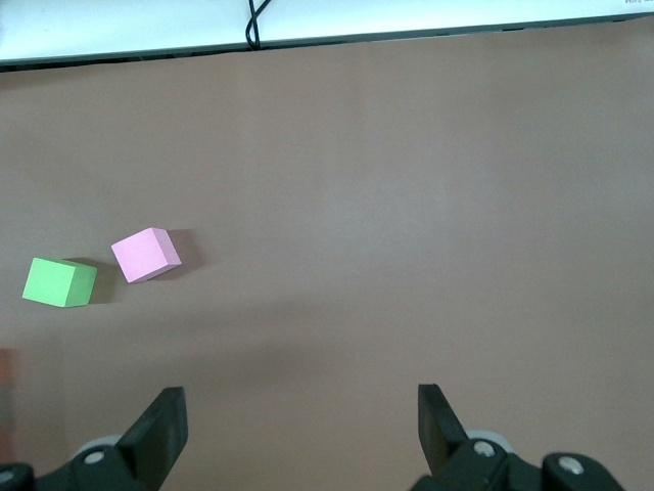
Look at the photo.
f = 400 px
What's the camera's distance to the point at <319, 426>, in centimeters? The depth is 61.4 cm.
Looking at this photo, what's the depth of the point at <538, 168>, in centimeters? It's about 63.6 cm away.
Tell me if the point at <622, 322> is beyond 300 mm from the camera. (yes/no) yes
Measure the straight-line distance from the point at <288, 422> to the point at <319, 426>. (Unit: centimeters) Roughly 4.8 cm.
